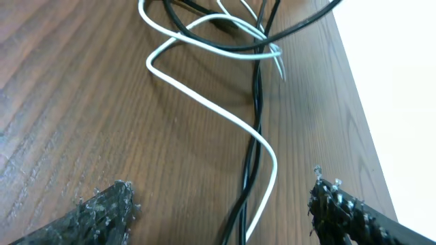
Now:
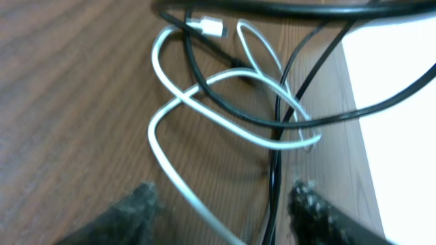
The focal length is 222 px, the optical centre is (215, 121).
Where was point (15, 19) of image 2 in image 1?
out of view
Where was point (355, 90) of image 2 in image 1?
[343, 35]
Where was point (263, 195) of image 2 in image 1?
[250, 117]
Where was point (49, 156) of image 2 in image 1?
[82, 82]
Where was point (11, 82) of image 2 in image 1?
[47, 35]
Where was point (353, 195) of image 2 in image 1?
[343, 126]
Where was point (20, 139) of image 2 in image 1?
[62, 70]
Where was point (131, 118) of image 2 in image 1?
[132, 58]
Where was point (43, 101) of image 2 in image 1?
[70, 47]
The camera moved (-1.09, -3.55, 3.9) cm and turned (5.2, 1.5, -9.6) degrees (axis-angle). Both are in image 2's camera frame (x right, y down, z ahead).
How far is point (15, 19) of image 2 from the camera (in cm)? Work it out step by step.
In image 1: out of view, so can't triangulate
Estimated depth ≈ 8.4 cm
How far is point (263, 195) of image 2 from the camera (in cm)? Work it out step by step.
In image 1: (250, 117)
Lens distortion: small
With the camera's turn undone = (250, 117) rotated by (-5.2, -1.5, 9.6) degrees = (243, 142)
Parallax in y = 142 - 195 = -53 px
Pixels from centre = 142 - 121 = 21 px
Depth = (focal length * move down - pixels from centre * move ahead) / parallax = (222 * (-3.55) - 21 * 3.9) / (-53) = (-788.1 - 81.9) / (-53) = -870 / (-53) = 16.4 cm
